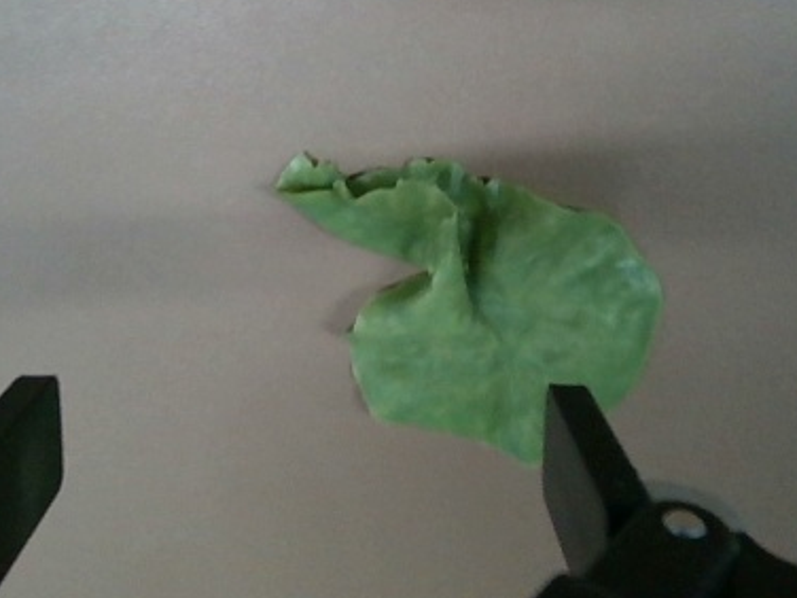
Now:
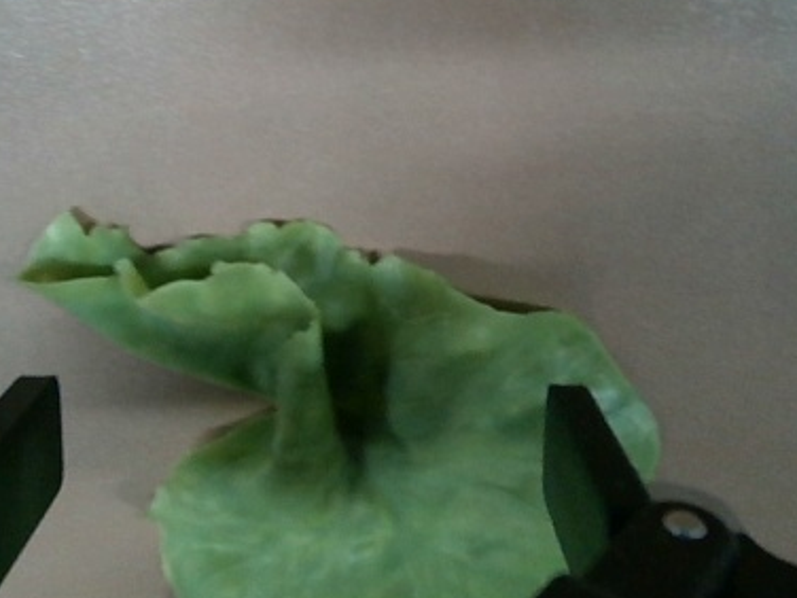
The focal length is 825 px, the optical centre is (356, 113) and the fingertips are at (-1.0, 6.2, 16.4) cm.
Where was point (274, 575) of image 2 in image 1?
[424, 373]
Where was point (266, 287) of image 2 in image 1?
[425, 194]
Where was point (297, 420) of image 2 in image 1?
[440, 277]
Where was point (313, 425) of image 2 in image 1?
[450, 278]
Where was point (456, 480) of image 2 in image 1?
[535, 316]
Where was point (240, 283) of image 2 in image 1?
[410, 192]
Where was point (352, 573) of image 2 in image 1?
[472, 371]
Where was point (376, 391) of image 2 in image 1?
[487, 256]
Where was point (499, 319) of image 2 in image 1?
[562, 213]
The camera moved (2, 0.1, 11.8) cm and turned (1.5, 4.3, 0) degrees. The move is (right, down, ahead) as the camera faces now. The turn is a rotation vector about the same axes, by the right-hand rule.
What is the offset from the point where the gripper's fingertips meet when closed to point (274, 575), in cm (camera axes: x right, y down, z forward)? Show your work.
Match in image 1: (424, 373)
Lens distortion: small
With the camera's turn undone = (424, 373) rotated by (-1.5, -4.3, 0) degrees = (362, 396)
Parallax in y = 396 - 575 = -179 px
Pixels from centre = 396 - 113 = 283 px
Depth = (focal length * move down - pixels from centre * move ahead) / parallax = (825 * 0.1 - 283 * 11.8) / (-179) = (82.5 - 3339.4) / (-179) = -3256.9 / (-179) = 18.2 cm
Right of the camera = (x - centre x) * depth / focal length = (274 - 356) * 18.2 / 825 = -1.8 cm
Down from the camera = (y - centre y) * depth / focal length = (575 - 113) * 18.2 / 825 = 10.2 cm
From the fingertips = (right, down, depth) - fingertips = (-1.8, 10.2, 18.2) - (-1.0, 6.2, 16.4) = (-0.8, 4.0, 1.8) cm
Would the fingertips close on that exact spot? no
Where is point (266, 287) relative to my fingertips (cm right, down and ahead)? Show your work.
Match in image 1: (425, 194)
Lens distortion: small
With the camera's turn undone = (425, 194) rotated by (-1.5, -4.3, 0) degrees = (363, 216)
Parallax in x = 363 - 266 = 97 px
Pixels from centre = 363 - 356 = 7 px
Depth = (focal length * move right - pixels from centre * move ahead) / parallax = (825 * 2 - 7 * 11.8) / 97 = (1650 - 82.6) / 97 = 1567.4 / 97 = 16.2 cm
Right of the camera = (x - centre x) * depth / focal length = (266 - 356) * 16.2 / 825 = -1.8 cm
Down from the camera = (y - centre y) * depth / focal length = (287 - 113) * 16.2 / 825 = 3.4 cm
From the fingertips = (right, down, depth) - fingertips = (-1.8, 3.4, 16.2) - (-1.0, 6.2, 16.4) = (-0.8, -2.8, -0.2) cm
Would the fingertips close on that exact spot? no
